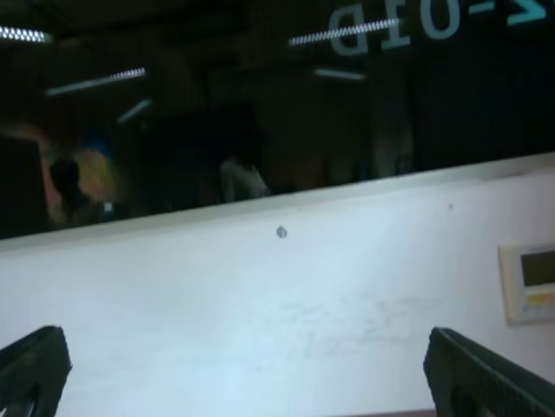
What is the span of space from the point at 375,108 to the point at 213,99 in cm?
27.2

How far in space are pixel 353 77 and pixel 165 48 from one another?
1.067 feet

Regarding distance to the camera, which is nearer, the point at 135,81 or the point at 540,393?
the point at 540,393

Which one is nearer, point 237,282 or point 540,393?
point 540,393

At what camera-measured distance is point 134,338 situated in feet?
2.17

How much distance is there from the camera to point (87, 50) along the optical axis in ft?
2.11

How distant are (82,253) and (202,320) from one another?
0.826 feet

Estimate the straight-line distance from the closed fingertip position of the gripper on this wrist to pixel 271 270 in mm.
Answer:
556

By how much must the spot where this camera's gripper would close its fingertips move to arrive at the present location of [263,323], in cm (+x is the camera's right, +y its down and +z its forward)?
(-1.7, 16.6, 55.9)

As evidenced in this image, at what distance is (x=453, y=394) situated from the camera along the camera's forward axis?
8.7 cm

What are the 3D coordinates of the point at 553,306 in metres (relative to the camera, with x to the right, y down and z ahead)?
(0.431, 0.154, 0.628)

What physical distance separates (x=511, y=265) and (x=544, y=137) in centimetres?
20.8

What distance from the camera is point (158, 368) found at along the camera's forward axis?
661 mm

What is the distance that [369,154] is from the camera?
24.99 inches

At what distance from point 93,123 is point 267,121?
1.037ft

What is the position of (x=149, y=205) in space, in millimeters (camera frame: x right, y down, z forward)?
(-228, -5, 650)

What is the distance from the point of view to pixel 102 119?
2.125ft

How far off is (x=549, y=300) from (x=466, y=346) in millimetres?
676

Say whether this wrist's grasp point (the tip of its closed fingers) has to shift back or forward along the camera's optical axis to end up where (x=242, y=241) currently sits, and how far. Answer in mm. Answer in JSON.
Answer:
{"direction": "forward", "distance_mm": 549}

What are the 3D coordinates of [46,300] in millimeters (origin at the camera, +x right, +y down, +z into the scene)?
(-432, 172, 662)

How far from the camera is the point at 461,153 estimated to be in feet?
2.07

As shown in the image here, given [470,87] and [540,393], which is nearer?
[540,393]

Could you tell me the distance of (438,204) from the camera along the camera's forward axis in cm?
62.6

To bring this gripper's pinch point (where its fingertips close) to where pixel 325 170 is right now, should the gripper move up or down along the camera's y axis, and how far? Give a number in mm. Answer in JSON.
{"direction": "up", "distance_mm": 97}

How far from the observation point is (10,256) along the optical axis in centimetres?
66.2
